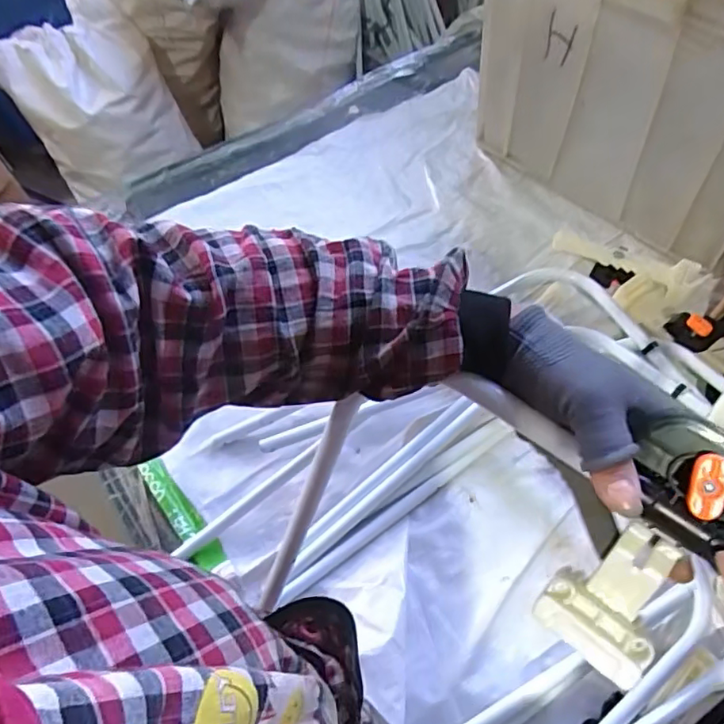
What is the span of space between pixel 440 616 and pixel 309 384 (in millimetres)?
379

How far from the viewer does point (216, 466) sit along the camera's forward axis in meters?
0.709

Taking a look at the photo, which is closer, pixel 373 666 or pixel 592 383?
pixel 592 383

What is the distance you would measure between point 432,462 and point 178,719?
1.724 ft

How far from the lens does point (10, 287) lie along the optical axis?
0.812ft

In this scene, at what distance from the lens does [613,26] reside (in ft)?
2.555

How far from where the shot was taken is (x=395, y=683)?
0.522m

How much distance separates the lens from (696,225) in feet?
2.675

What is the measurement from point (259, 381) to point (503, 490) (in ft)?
1.444

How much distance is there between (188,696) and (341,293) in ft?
0.680

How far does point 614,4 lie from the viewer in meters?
0.761

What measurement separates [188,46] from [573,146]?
1.114m

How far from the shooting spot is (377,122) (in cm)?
111.1

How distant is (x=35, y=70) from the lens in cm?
137.1

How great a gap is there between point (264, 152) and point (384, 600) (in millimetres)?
840

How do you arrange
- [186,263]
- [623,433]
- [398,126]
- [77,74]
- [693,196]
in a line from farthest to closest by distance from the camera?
[77,74] > [398,126] > [693,196] > [186,263] > [623,433]

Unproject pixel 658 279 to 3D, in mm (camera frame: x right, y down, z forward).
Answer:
(423, -116, 807)

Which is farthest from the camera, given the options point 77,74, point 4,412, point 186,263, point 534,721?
point 77,74

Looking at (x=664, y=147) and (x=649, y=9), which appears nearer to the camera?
(x=649, y=9)

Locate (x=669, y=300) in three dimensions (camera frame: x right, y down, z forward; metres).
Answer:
(0.438, -0.085, 0.801)

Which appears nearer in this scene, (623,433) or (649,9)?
(623,433)

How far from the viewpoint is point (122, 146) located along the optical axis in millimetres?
1409

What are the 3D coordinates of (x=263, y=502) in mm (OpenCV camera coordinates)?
(-111, 162, 654)
